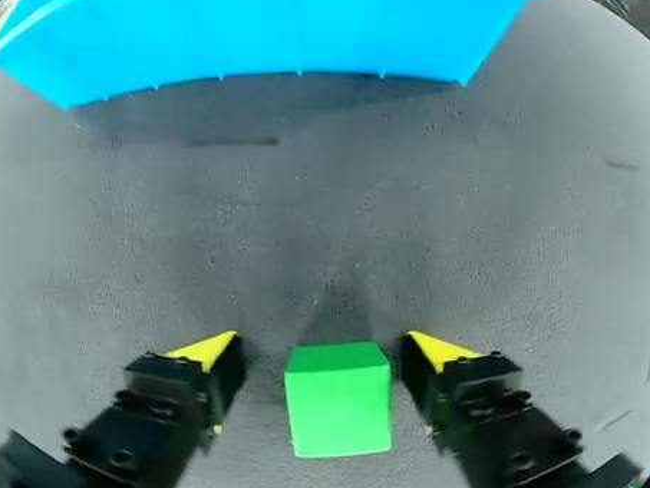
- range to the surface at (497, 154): 10.4 cm.
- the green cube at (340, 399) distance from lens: 7.1 cm.
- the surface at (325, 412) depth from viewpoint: 7.1 cm.
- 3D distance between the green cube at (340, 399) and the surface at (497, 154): 10.5 cm.
